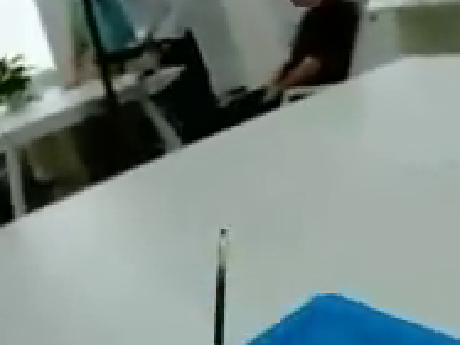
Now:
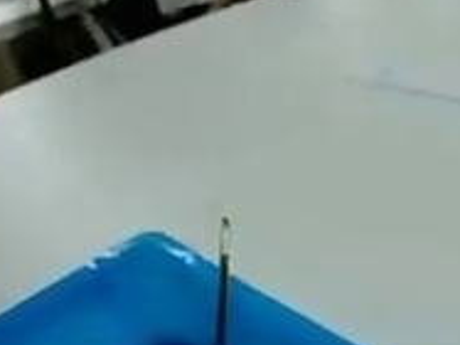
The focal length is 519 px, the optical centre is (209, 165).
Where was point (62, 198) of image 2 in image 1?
[200, 275]
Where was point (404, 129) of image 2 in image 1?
out of view
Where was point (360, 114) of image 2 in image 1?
[437, 199]
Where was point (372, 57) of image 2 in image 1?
[439, 147]
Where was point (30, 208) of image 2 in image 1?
[172, 284]
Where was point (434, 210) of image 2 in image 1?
out of view
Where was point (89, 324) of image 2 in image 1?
out of view
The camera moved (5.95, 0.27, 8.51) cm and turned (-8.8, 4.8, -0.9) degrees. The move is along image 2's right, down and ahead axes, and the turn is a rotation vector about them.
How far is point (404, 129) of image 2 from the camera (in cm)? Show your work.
Match in image 1: out of view, so can't triangulate
Depth by eye ≈ 34.8 cm
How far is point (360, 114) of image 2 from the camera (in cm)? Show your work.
Match in image 1: (437, 199)
Lens distortion: too large to triangulate
Depth by eye ≈ 38.3 cm
